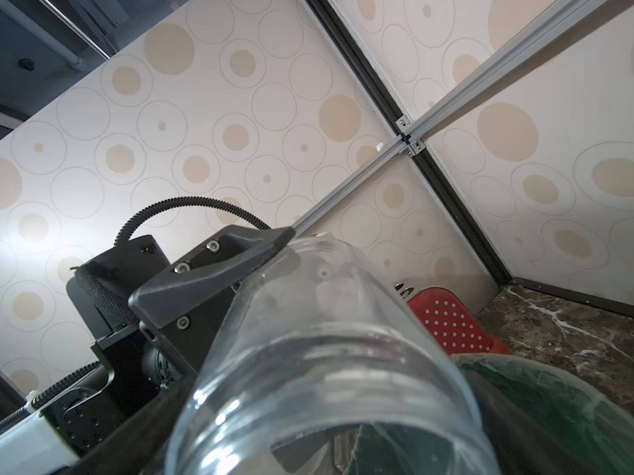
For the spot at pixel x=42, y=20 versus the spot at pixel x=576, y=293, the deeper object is the spot at pixel x=42, y=20.
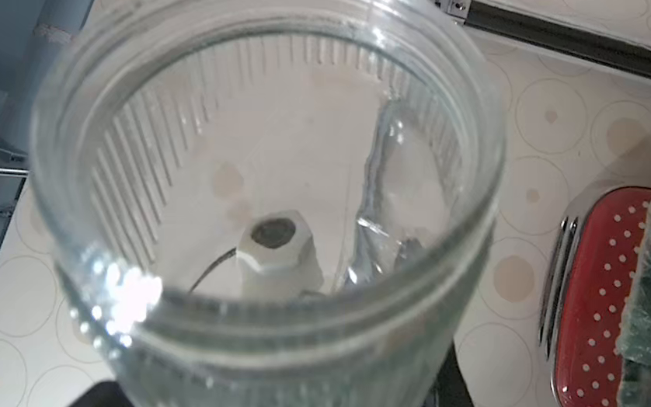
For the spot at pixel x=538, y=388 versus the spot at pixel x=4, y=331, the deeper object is the spot at pixel x=4, y=331.
